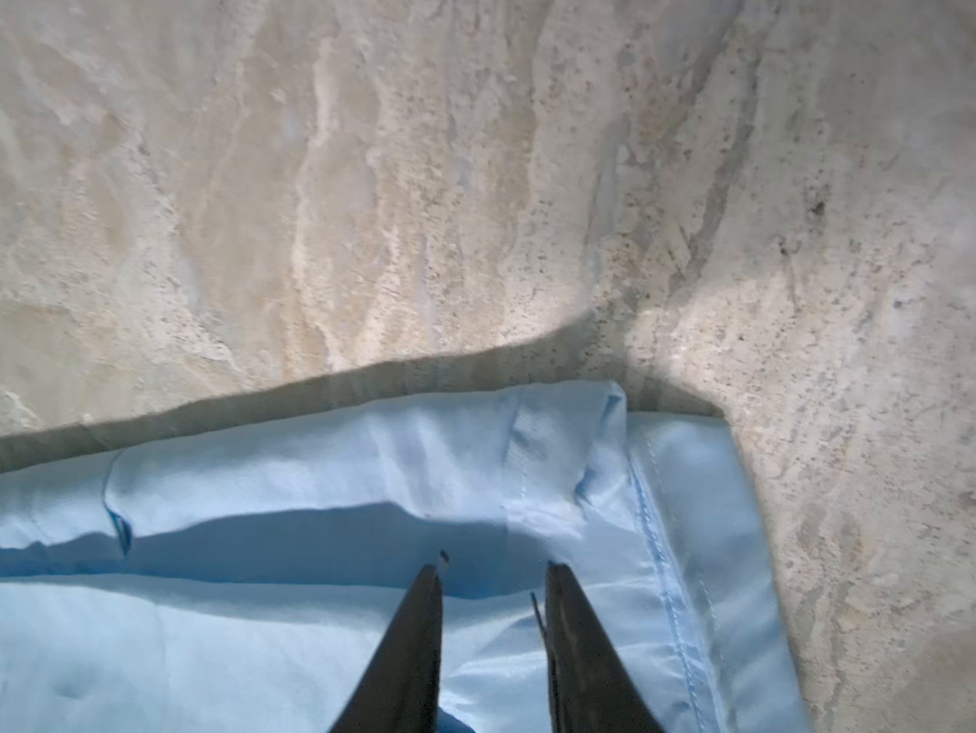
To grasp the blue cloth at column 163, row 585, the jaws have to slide left.
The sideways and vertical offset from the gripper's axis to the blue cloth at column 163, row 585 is 11.9 cm left and 6.1 cm down.
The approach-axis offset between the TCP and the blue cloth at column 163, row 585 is 4.5 cm.
